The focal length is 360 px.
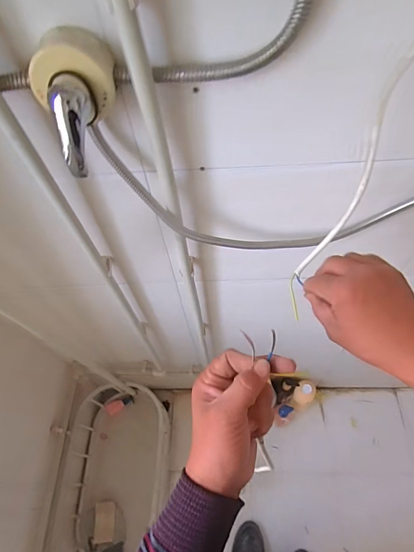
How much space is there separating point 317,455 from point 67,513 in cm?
90.2

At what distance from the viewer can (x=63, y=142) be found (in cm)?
35.8

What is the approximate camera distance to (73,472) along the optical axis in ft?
4.086

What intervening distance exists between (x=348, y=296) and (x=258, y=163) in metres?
0.234

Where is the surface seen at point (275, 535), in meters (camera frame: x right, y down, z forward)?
(0.236, 0.892, 1.234)

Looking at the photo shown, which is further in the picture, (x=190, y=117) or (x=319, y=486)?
(x=319, y=486)

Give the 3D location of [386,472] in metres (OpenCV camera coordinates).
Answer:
(0.644, 0.707, 1.291)

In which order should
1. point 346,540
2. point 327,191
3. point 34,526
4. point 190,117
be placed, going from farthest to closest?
point 346,540 → point 34,526 → point 327,191 → point 190,117

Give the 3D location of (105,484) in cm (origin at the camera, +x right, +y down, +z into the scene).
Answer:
(-37.2, 76.4, 131.7)

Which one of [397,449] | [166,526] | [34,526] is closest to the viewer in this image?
[166,526]

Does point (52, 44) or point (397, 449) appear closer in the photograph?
point (52, 44)

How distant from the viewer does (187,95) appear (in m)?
0.396

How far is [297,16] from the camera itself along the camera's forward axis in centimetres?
31.6

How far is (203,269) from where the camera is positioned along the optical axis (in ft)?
2.300

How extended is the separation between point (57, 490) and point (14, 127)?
1069 mm

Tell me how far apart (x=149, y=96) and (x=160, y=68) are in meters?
0.028

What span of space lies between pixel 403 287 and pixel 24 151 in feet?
1.449

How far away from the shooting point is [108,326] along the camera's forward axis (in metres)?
1.018

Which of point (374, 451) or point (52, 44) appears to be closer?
point (52, 44)

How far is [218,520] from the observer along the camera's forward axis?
12.94 inches

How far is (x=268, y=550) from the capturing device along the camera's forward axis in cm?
121.1

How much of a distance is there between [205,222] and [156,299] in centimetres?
45.8

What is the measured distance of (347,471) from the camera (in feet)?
4.343
